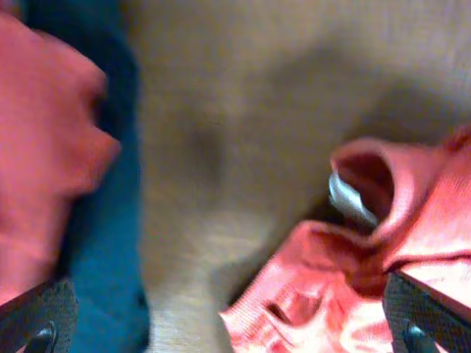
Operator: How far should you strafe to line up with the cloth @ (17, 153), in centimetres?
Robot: left: 5.6 centimetres
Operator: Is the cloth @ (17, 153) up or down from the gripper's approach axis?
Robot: up
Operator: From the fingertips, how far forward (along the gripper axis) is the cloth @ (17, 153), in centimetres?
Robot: ~0.7 centimetres
